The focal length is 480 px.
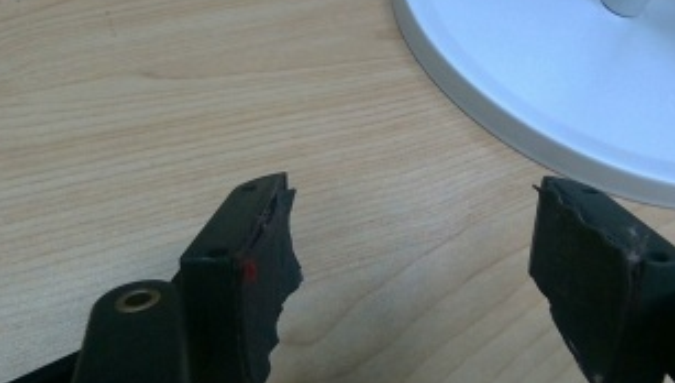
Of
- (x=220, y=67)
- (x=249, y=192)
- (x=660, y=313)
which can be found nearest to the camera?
(x=660, y=313)

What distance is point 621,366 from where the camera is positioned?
0.072 m

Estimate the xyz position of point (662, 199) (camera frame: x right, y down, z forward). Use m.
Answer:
(0.114, 0.003, 0.158)

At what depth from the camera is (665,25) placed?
20.7 cm

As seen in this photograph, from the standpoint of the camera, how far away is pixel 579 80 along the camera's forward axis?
0.178 metres

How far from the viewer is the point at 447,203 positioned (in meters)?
0.155

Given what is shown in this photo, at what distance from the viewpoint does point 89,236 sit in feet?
0.455

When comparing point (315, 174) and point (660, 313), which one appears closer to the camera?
point (660, 313)

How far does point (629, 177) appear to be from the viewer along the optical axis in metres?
0.155

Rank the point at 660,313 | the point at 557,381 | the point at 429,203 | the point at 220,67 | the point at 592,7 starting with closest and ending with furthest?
the point at 660,313, the point at 557,381, the point at 429,203, the point at 220,67, the point at 592,7

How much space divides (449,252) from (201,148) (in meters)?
0.086

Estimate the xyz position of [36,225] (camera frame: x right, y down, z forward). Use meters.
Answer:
(-0.084, 0.010, 0.139)

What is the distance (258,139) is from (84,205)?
0.055 metres

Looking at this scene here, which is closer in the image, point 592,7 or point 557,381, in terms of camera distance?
point 557,381

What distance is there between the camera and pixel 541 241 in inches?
3.77

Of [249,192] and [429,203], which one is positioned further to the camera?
[429,203]

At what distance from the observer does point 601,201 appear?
0.282 feet

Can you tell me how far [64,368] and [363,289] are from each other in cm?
8.2

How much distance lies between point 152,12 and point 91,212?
9.2 centimetres

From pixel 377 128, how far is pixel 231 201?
0.301ft

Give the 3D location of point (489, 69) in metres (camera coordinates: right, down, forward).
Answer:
(0.057, -0.046, 0.175)

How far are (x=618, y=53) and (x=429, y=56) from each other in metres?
0.082

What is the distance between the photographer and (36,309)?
0.126 metres
